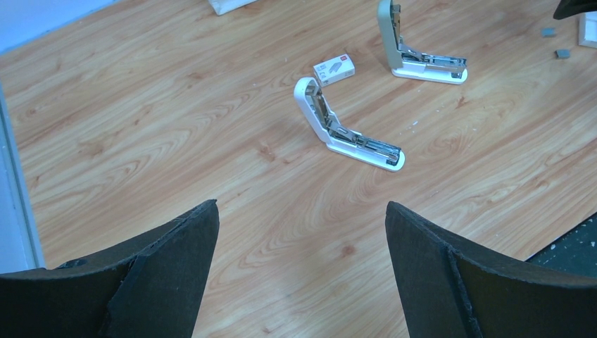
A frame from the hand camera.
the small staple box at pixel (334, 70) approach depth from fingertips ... 314 mm.
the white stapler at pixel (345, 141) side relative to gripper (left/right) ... Right.
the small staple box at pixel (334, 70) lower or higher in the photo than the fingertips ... Higher.
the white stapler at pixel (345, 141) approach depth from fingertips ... 194 mm.
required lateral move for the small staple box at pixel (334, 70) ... Right.
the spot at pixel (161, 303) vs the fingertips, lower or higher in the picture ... Lower.
